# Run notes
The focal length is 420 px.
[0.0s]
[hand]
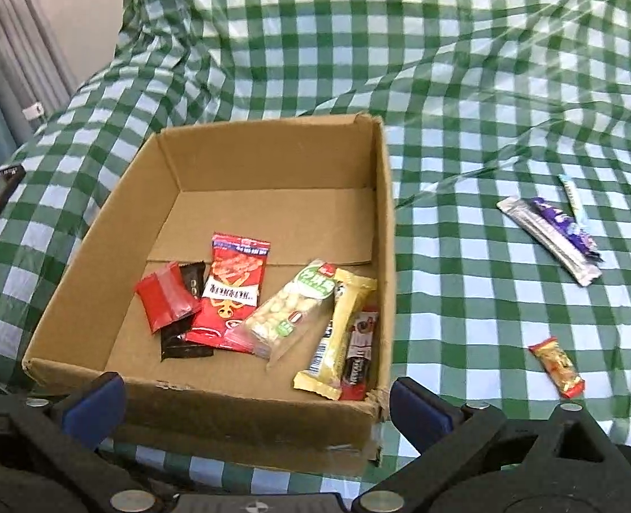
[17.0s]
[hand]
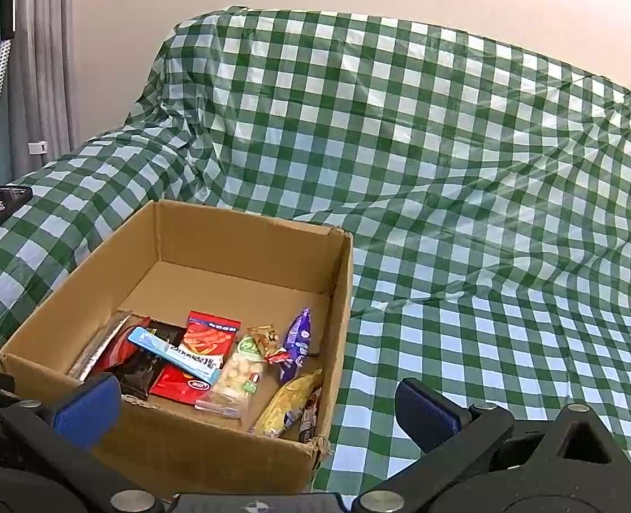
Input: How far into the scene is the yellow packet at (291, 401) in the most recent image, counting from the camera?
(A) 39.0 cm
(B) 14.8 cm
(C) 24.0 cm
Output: A
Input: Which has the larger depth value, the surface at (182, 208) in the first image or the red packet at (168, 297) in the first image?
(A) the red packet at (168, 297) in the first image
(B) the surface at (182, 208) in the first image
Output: B
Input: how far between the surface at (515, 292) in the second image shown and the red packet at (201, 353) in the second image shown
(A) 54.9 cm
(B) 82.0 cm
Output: A
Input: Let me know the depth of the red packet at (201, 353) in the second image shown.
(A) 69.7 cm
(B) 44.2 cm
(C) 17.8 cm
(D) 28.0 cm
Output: B
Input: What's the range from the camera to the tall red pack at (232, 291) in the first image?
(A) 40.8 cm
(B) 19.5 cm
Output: A
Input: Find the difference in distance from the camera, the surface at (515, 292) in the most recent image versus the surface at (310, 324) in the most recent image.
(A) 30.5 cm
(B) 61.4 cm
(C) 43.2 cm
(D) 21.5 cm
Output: D
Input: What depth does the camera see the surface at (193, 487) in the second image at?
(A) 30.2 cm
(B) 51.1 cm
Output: A
